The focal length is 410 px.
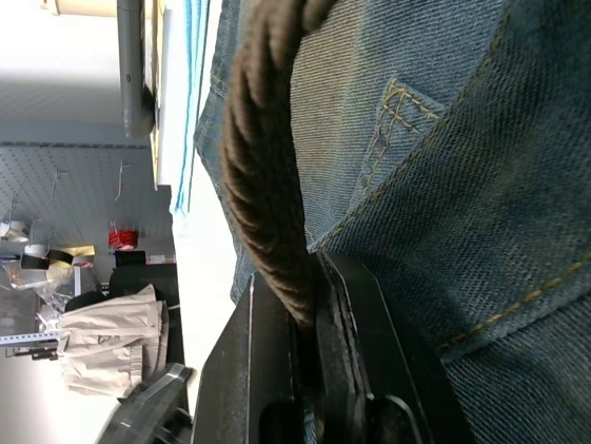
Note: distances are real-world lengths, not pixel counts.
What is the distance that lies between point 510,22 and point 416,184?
35 mm

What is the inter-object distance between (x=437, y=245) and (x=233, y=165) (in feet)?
0.176

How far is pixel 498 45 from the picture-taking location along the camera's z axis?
81 millimetres

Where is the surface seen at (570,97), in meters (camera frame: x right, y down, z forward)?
(0.044, -0.020, 0.066)

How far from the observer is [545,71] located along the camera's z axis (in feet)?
0.224

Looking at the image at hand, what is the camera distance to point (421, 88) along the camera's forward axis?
0.357 ft

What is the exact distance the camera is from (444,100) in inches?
4.04

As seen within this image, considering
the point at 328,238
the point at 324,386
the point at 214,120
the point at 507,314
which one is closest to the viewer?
the point at 324,386

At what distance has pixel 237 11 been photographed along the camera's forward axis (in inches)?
11.20

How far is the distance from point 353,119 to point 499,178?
6.5 cm

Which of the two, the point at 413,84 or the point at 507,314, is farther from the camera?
the point at 413,84

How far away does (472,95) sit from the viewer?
0.082 m

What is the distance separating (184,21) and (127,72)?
137 millimetres

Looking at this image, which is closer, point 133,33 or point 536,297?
point 536,297

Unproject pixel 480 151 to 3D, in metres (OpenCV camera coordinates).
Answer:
(0.037, -0.014, 0.083)

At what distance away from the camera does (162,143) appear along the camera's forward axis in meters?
0.545

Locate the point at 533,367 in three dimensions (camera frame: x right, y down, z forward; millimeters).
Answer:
(44, 27, 75)

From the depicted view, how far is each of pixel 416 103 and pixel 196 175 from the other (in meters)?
0.418

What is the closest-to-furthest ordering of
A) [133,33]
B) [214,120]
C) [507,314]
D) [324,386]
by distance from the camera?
[324,386], [507,314], [214,120], [133,33]

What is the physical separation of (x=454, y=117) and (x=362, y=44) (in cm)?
5.6

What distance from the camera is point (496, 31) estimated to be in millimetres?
85

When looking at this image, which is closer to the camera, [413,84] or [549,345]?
[549,345]

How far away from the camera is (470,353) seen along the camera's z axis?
8.3 centimetres
